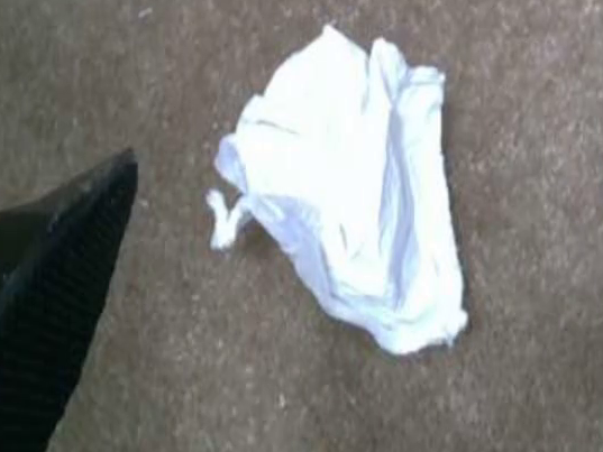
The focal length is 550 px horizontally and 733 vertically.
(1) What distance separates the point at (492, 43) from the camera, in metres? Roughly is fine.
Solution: 0.22
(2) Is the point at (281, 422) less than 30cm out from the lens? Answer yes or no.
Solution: Yes.
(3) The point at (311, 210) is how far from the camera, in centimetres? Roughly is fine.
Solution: 20
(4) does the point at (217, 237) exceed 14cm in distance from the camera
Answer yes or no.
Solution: Yes.
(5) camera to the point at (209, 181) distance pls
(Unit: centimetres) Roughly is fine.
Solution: 22
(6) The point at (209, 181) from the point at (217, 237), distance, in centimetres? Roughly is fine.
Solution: 2
